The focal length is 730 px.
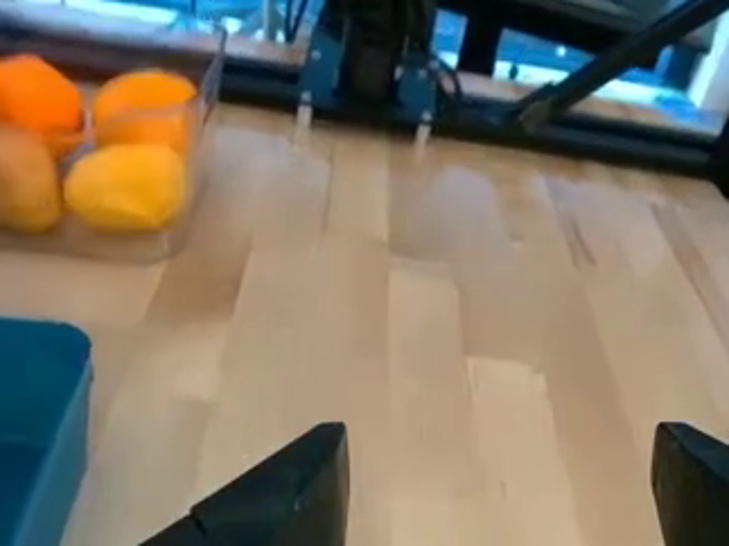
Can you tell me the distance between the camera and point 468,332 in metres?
0.461

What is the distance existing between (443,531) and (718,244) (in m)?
0.418

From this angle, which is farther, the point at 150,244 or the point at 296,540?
the point at 150,244

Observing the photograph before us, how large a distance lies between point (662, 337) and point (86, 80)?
1.753 feet

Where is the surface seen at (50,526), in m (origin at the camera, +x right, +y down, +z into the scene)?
(-0.119, 0.097, 0.282)

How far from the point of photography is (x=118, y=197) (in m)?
0.472

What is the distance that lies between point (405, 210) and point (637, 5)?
0.544 meters

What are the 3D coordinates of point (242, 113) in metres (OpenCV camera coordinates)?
(-0.106, -0.140, 0.671)

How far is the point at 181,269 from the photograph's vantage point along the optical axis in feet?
1.552

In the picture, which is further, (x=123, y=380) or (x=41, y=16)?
(x=41, y=16)

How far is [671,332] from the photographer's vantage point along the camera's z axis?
49.5cm

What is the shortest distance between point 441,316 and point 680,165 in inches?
15.42

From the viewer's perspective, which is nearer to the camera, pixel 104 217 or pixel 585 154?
pixel 104 217

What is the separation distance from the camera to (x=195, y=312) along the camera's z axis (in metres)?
0.439

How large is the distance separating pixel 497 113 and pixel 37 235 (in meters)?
0.429

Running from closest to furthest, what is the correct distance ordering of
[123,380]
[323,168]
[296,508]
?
[296,508]
[123,380]
[323,168]

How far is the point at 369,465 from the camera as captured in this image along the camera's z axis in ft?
1.185

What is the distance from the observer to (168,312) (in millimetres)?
436

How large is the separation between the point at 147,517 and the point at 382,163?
0.390m

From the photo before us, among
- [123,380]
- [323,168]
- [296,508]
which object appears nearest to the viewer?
[296,508]

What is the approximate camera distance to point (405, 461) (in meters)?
0.366

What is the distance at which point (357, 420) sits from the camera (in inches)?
15.18

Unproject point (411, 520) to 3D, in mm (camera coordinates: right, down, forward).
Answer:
(23, 117, 337)
